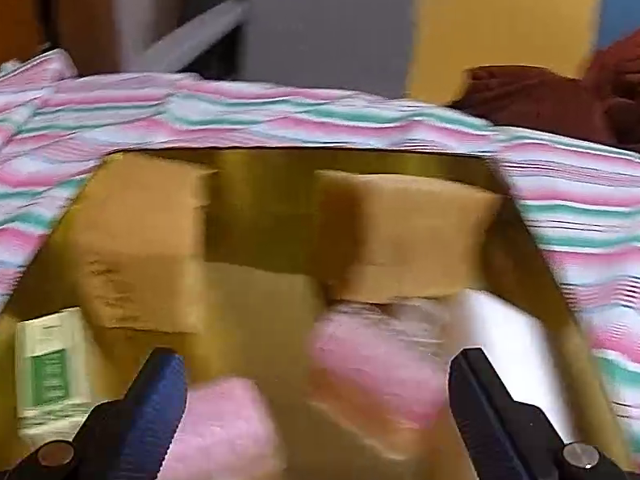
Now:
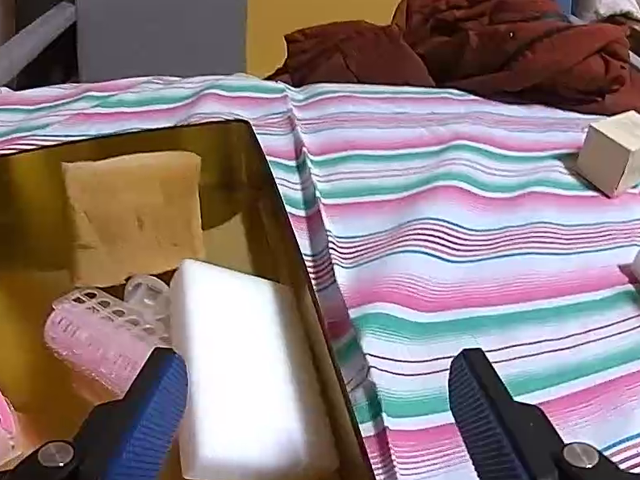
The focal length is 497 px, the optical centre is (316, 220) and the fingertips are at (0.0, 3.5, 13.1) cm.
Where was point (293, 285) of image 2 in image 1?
[548, 326]
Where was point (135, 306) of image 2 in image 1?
[412, 328]
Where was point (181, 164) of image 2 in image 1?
[480, 197]
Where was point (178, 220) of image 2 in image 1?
[462, 250]
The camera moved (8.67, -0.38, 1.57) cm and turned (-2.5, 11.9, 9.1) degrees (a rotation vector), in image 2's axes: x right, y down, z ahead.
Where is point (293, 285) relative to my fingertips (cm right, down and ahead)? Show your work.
In image 1: (548, 326)
Lens distortion: too large to triangulate
Depth ≈ 22.7 cm
Right of the camera = (x − centre x) × depth ÷ focal length = (293 − 316) × 22.7 ÷ 497 = -1.1 cm
Down from the camera = (y − centre y) × depth ÷ focal length = (285 − 220) × 22.7 ÷ 497 = 3.0 cm
From the fingertips = (right, down, depth) − fingertips = (-1.1, 3.0, 22.7) − (0.0, 3.5, 13.1) = (-1.1, -0.5, 9.6) cm
Is that point where the fingertips would close? no
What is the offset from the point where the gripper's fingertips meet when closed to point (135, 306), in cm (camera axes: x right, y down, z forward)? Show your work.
In image 1: (412, 328)
Lens distortion: too large to triangulate
Depth ≈ 22.0 cm
Right of the camera ≈ -8.5 cm
Down from the camera ≈ 4.0 cm
From the fingertips = (right, down, depth) − fingertips = (-8.5, 4.0, 22.0) − (0.0, 3.5, 13.1) = (-8.5, 0.5, 8.9) cm
Is that point where the fingertips would close? no
